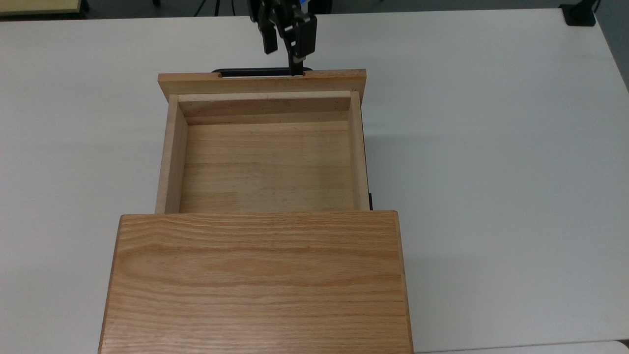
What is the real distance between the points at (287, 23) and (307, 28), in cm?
3.9
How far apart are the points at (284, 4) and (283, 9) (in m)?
0.009
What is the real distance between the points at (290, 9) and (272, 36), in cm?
10.7
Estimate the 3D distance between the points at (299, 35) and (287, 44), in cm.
4.3
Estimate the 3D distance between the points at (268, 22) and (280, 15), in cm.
5.8
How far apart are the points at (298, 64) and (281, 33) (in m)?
0.052
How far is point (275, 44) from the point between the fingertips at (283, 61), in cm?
3.4
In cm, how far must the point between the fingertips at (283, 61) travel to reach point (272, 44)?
3.5
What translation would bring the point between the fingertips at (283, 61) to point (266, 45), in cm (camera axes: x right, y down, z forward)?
-2.7, -2.5, 0.0
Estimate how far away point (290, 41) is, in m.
0.608
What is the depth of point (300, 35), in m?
0.574
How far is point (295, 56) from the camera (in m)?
0.624
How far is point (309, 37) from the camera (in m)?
0.588
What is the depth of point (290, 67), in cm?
64.2
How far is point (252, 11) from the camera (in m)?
0.653
